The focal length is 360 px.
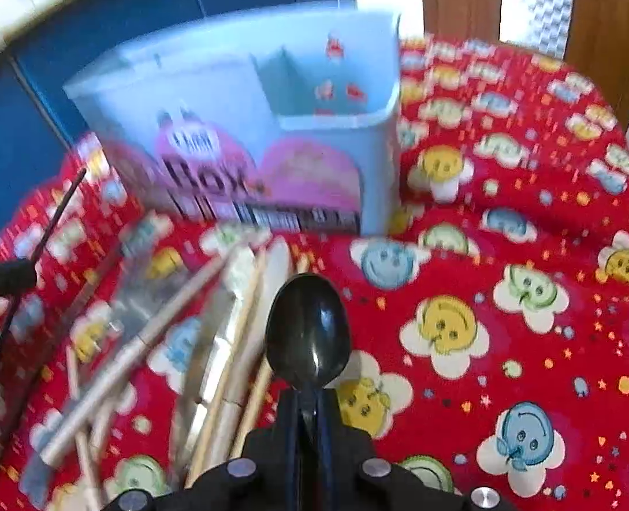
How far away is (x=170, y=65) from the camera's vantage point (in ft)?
0.427

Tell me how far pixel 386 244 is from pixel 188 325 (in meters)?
0.110

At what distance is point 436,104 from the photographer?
0.836 feet

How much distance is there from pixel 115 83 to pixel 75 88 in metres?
0.045

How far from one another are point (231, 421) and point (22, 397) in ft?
0.538

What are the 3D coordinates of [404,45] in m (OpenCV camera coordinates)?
(0.102, -0.244, 0.347)

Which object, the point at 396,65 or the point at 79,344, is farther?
the point at 79,344

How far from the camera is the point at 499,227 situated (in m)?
0.194

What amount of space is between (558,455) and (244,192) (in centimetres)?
19.9

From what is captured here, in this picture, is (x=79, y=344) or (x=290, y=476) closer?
(x=290, y=476)

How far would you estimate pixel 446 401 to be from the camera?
0.417ft

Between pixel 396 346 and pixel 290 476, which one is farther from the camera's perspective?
pixel 396 346

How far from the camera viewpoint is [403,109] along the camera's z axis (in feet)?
0.834

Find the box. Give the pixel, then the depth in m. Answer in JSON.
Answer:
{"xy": [245, 140], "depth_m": 0.158}

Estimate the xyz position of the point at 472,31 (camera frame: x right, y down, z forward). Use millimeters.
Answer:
(588, -871, 1046)

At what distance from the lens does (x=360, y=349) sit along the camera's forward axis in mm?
148

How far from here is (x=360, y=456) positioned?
0.073 m

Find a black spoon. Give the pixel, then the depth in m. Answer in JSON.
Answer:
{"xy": [308, 331], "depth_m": 0.118}

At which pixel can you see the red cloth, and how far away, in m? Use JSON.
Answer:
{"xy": [534, 313], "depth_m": 0.142}

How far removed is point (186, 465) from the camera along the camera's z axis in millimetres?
122
